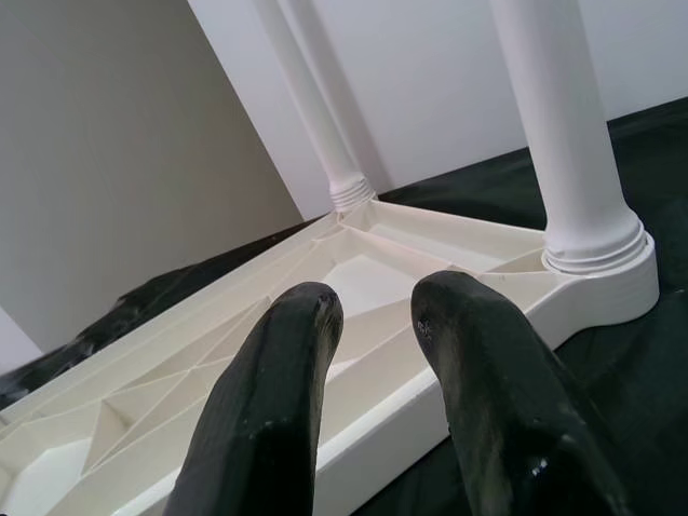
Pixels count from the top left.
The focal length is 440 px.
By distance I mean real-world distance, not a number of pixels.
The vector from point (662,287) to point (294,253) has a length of 0.30 m.
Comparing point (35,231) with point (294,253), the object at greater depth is point (35,231).
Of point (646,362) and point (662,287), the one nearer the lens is point (646,362).
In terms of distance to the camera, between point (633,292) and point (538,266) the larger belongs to point (538,266).
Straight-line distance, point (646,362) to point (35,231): 1.03 m.
